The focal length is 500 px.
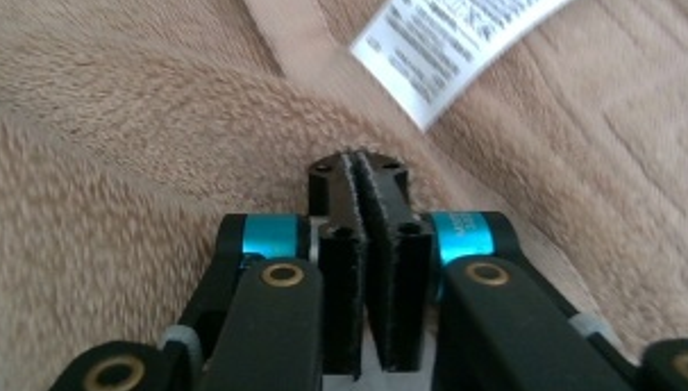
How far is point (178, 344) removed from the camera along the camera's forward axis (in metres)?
0.061

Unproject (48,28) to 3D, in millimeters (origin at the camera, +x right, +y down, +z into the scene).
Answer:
(-83, -47, 130)

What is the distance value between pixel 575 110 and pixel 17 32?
0.149 metres

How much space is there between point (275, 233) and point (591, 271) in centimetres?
7.2

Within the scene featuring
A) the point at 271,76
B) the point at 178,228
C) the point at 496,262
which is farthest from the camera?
the point at 271,76

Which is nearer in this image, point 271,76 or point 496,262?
point 496,262

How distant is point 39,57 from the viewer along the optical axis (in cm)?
11.9

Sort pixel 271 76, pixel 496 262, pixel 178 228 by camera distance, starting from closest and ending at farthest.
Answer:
1. pixel 496 262
2. pixel 178 228
3. pixel 271 76

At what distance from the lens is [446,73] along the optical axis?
0.428 ft

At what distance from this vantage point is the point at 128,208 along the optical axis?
0.098 m

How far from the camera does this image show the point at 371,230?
3.52 inches

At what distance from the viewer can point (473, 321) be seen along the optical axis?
65 millimetres

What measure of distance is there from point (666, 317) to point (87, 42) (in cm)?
15.1

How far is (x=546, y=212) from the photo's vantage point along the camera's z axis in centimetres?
12.1

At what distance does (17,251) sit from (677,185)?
0.479 feet

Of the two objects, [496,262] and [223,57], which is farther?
[223,57]

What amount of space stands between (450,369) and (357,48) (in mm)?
85

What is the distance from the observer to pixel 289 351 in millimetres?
57

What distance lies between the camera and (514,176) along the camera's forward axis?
117 mm

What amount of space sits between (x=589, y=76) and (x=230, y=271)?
0.349 ft

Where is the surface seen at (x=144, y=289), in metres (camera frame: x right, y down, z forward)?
(-0.039, 0.018, 0.093)

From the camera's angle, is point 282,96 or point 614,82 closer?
point 282,96

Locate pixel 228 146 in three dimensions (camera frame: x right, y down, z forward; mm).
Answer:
(-27, -11, 111)
